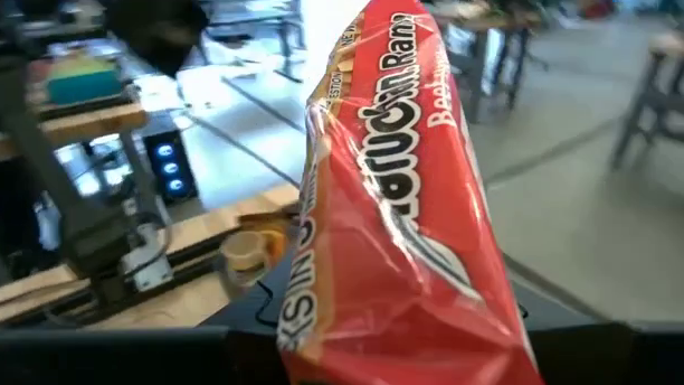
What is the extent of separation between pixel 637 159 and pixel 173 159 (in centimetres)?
324.3

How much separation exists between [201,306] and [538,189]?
7.662 feet

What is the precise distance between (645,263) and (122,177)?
2.864 metres

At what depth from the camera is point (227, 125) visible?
11.432 ft

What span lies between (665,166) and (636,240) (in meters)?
1.021

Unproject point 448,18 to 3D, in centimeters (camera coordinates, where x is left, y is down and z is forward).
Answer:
(-93.2, -151.6, 315.5)

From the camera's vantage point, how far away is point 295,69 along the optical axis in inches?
184.22

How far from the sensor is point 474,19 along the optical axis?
9.993ft

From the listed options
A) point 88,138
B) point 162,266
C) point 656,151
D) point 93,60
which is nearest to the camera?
point 162,266

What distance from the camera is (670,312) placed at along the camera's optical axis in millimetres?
1536

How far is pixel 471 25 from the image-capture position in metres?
3.011

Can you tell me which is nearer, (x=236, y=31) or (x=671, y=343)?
(x=671, y=343)

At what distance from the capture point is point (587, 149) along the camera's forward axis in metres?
2.781

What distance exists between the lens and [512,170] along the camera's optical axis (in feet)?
8.415

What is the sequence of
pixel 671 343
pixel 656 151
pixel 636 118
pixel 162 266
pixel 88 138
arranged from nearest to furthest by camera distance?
pixel 671 343, pixel 162 266, pixel 88 138, pixel 636 118, pixel 656 151

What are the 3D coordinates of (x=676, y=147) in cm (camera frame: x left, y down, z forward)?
(-254.2, -34.3, 272.6)

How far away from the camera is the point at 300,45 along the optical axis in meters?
4.672

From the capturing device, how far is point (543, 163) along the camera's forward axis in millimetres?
2622

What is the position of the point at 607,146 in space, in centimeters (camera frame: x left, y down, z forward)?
(-206.7, -36.1, 279.9)

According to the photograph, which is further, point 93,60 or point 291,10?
point 291,10

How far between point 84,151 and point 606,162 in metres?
3.502

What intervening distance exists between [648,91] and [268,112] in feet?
10.156

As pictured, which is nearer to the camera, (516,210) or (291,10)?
(516,210)
